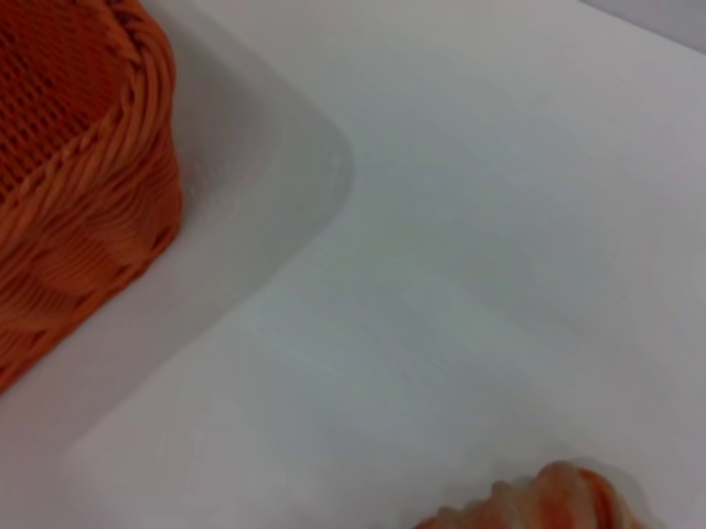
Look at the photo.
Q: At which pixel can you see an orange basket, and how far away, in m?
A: column 77, row 220, 0.198 metres
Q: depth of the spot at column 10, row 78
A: Around 0.321 metres.
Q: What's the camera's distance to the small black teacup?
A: I can't spot any small black teacup.
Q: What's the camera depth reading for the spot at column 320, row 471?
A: Maybe 0.231 metres.
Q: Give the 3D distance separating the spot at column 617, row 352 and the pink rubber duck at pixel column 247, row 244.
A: I can't answer that: there isn't a pink rubber duck in the photo.
